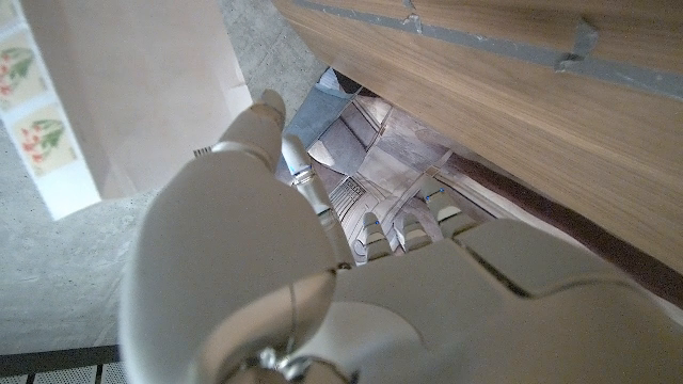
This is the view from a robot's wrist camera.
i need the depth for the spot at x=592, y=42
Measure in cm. around 16 centimetres
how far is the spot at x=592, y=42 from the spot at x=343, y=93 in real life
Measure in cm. around 69 centimetres
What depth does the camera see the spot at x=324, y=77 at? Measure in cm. around 85 centimetres
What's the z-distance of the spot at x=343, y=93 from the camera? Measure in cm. around 80 centimetres
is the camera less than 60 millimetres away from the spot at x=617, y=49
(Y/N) N
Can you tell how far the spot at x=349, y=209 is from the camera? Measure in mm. around 602 millimetres
